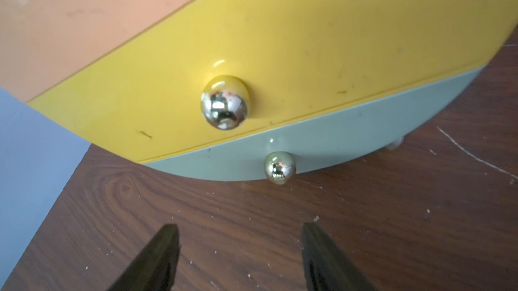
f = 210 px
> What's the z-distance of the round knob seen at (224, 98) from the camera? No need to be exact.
0.07m
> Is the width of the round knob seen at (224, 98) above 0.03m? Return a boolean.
false
